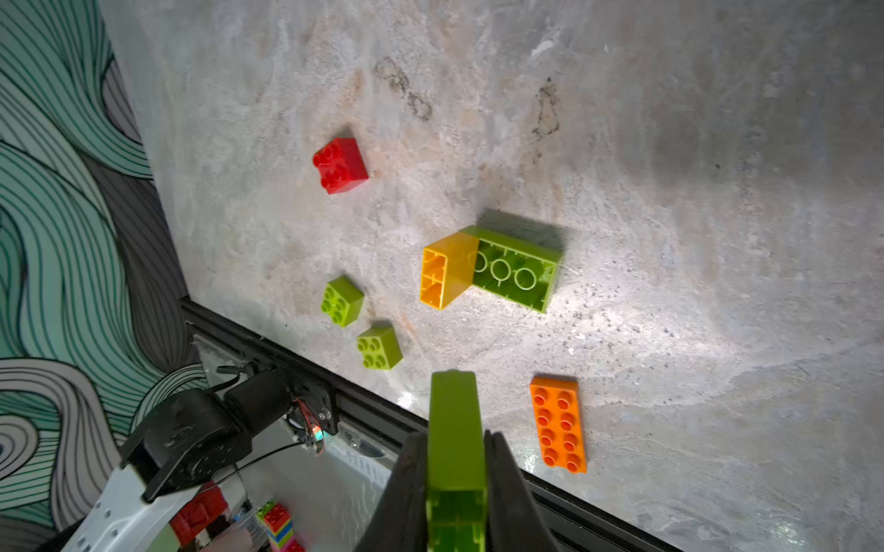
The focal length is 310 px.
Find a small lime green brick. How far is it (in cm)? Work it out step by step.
Position in the image: (342, 300)
Edge pixels: (326, 287), (357, 317)
Apparent span = sqrt((357 - 326)^2 + (317 - 287)^2) = 43 px
Physical span: about 4.0 cm
Distance from the camera = focal length * physical span / apparent span = 310 * 4.0 / 43 = 28.8 cm
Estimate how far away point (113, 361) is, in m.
0.518
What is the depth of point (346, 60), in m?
0.230
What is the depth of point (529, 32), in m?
0.167
